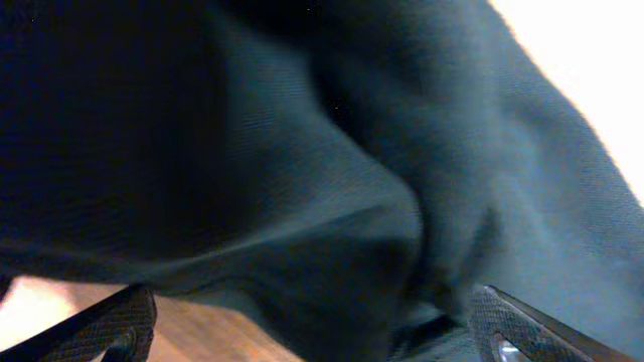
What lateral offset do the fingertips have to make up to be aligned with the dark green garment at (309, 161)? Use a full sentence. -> Measured left/right from the fingertips, the dark green garment at (309, 161) sits 0.004 metres left.
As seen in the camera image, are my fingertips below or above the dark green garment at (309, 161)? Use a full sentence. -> The fingertips appear below the dark green garment at (309, 161) in the camera image.
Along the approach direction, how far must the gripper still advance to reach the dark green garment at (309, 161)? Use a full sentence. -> Looking down the gripper's axis, the fingertips are behind the dark green garment at (309, 161) by 0.048 metres.
